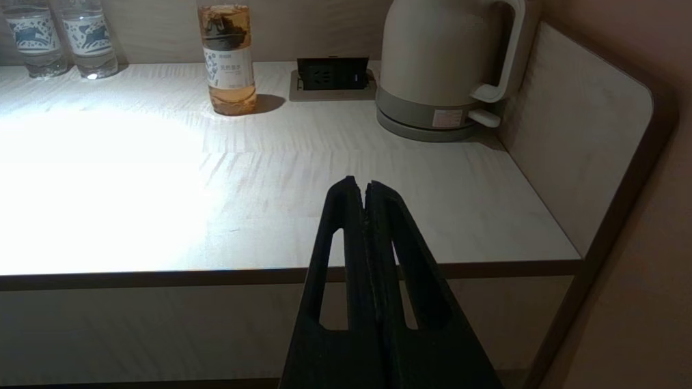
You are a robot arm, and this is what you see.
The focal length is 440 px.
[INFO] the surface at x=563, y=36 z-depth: 42.6cm
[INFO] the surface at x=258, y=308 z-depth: 40.5cm
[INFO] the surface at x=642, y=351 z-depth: 37.9cm
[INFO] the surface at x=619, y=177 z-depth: 36.4cm
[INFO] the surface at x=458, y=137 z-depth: 56.4cm
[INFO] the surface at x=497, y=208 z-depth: 45.9cm
